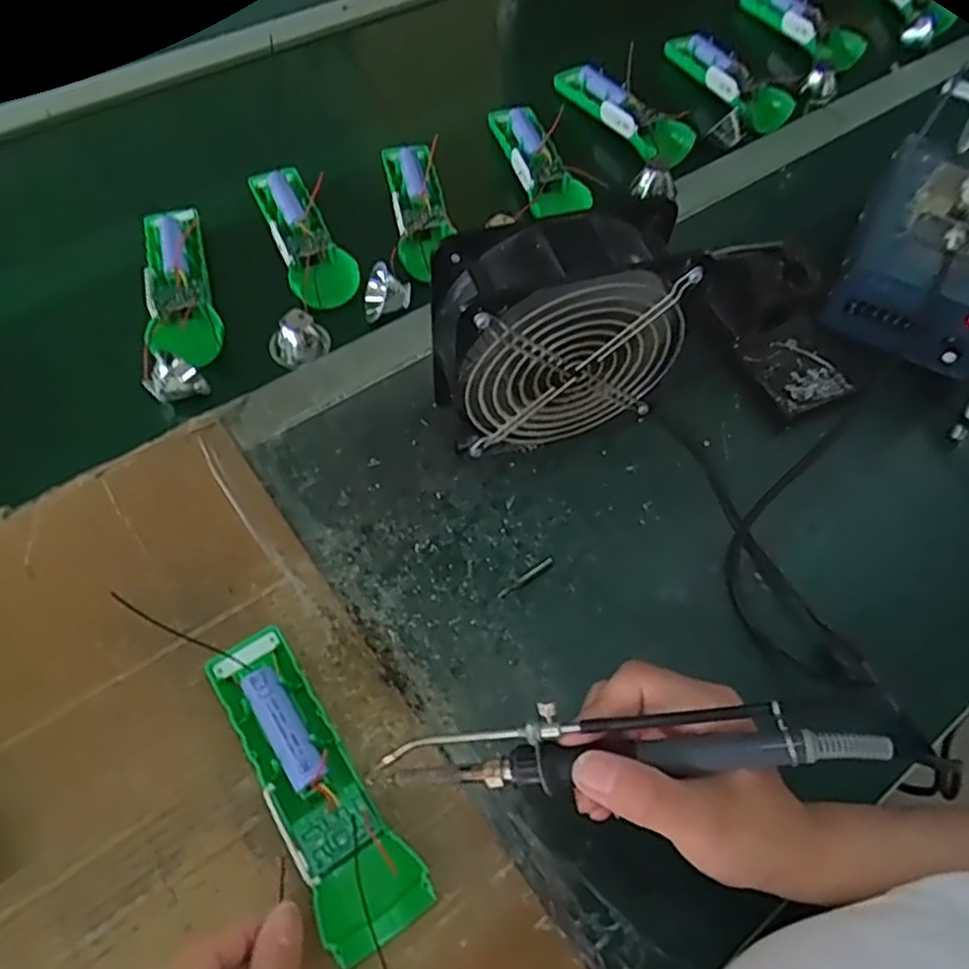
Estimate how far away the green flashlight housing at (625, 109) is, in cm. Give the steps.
Edge pixels: (555, 74), (686, 157)
True size across the line of sight ~ 12.8 cm
Apparent size = sqrt((686 - 555)**2 + (157 - 74)**2) = 155 px
Focal length ~ 710 px
Depth = focal length * true size / apparent size = 710 * 12.8 / 155 = 58.6 cm
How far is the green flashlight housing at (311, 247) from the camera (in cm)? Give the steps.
Edge pixels: (281, 168), (337, 308)
True size across the line of sight ~ 11.4 cm
Apparent size = sqrt((337 - 281)**2 + (308 - 168)**2) = 151 px
Depth = focal length * true size / apparent size = 710 * 11.4 / 151 = 53.6 cm
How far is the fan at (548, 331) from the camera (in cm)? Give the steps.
Edge pixels: (432, 326), (684, 326)
True size across the line of sight ~ 15.3 cm
Apparent size = 684 - 432 = 252 px
Depth = focal length * true size / apparent size = 710 * 15.3 / 252 = 43.1 cm
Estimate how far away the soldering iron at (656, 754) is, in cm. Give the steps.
Edge pixels: (397, 780), (877, 734)
True size across the line of sight ~ 19.4 cm
Apparent size = sqrt((877 - 397)**2 + (780 - 734)**2) = 482 px
Depth = focal length * true size / apparent size = 710 * 19.4 / 482 = 28.6 cm
